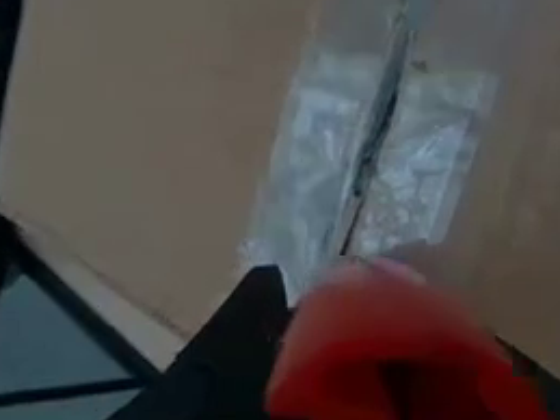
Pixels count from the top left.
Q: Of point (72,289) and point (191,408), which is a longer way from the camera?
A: point (72,289)
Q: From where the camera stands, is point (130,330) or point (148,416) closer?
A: point (148,416)
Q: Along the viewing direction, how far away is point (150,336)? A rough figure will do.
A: roughly 0.48 metres
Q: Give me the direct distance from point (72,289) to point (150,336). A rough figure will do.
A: roughly 0.08 metres
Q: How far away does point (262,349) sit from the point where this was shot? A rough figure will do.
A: roughly 0.08 metres
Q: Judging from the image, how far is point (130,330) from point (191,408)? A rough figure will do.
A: roughly 0.44 metres
